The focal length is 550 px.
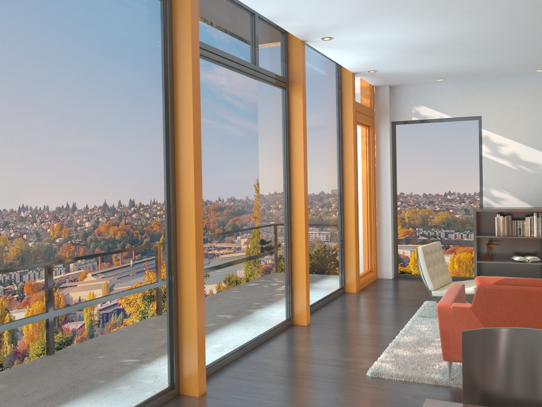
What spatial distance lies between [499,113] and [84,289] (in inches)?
278

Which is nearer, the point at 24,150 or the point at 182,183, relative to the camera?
the point at 24,150

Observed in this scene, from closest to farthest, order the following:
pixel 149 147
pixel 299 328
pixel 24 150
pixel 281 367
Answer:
pixel 24 150, pixel 149 147, pixel 281 367, pixel 299 328

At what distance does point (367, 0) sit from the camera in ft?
15.6

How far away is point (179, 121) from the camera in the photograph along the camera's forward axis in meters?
4.12

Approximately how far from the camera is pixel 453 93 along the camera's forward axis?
8.62m

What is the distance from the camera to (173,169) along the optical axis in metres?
4.13

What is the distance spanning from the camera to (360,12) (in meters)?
5.10

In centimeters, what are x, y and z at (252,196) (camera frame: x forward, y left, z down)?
(539, 18, -7)

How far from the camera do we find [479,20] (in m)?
5.38

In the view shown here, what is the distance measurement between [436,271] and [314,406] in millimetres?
3026

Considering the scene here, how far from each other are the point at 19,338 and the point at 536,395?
2469mm

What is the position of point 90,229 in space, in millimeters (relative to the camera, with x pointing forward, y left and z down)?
(3398, 1097, 157)

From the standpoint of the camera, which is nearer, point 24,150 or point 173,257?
point 24,150

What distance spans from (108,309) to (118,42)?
68.1 inches

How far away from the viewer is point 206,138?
15.1ft

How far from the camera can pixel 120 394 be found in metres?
3.65

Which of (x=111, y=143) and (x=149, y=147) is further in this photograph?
(x=149, y=147)

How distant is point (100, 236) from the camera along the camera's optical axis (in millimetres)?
3471

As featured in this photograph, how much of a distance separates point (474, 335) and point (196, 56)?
2.87 m

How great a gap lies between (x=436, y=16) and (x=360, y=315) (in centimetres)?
342

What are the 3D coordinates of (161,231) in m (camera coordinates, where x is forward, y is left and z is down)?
(4.04, 0.80, 0.20)

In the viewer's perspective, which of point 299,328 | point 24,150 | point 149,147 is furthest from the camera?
point 299,328
